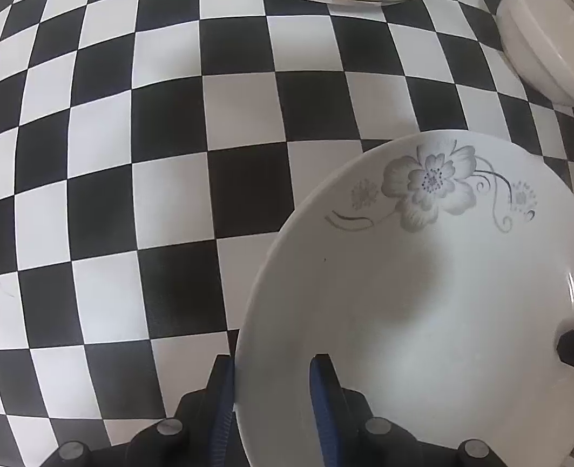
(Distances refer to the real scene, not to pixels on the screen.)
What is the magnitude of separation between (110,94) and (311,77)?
0.11 m

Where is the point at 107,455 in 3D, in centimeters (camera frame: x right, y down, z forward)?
(-4.5, 5.4, 5.9)

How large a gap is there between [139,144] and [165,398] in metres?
0.14

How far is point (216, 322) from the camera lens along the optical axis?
0.16 m

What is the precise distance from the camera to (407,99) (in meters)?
0.18

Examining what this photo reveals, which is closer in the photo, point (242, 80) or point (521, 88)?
point (242, 80)

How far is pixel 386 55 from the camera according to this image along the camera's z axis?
182 millimetres

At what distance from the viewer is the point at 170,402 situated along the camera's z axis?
0.492 feet

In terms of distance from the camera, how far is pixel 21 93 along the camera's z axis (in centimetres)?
15.2

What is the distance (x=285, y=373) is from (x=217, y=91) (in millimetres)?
144

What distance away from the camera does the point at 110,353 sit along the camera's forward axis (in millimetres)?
148

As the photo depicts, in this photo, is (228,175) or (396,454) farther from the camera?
(228,175)

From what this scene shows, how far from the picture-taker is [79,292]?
0.487 ft

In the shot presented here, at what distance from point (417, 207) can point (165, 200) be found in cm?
11.9

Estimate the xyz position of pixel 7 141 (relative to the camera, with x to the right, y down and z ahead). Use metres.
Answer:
(-0.173, -0.066, 0.148)

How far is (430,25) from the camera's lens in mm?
191

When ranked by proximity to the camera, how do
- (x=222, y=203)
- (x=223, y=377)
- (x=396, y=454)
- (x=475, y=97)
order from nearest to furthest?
(x=396, y=454) → (x=223, y=377) → (x=222, y=203) → (x=475, y=97)

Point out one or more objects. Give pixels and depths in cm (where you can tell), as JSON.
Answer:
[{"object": "black-and-white checkered tabletop", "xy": [171, 141], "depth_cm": 16.1}, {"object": "plain white ceramic bowl", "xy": [554, 45]}]
